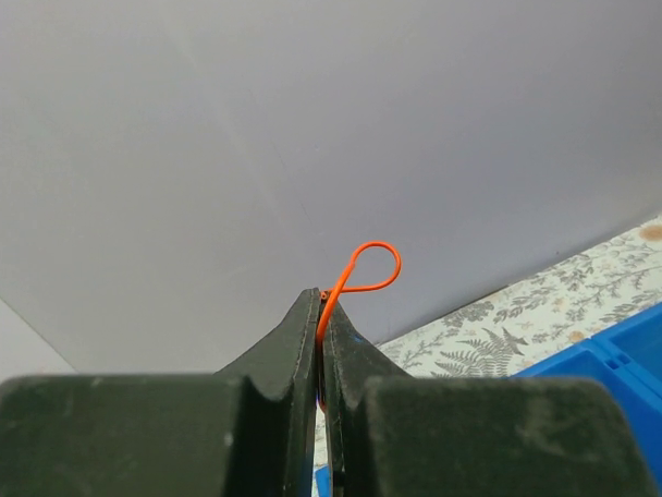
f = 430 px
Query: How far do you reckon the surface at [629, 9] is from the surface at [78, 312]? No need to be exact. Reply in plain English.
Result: From the surface at [629, 9] to the surface at [78, 312] it is 82 cm.
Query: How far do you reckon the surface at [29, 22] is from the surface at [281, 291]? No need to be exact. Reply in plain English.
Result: From the surface at [29, 22] to the surface at [281, 291] it is 43 cm.
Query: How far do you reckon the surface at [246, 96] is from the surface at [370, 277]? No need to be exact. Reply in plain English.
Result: From the surface at [246, 96] to the surface at [370, 277] it is 30 cm.
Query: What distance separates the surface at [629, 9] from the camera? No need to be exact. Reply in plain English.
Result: The distance between the lens and the surface at [629, 9] is 53 cm.
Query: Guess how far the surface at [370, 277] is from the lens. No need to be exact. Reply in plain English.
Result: From the lens, the surface at [370, 277] is about 64 cm away.
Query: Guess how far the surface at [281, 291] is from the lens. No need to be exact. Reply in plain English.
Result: The surface at [281, 291] lies at roughly 62 cm from the camera.
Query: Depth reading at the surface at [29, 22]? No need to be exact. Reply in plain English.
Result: From the lens, the surface at [29, 22] is about 43 cm away.
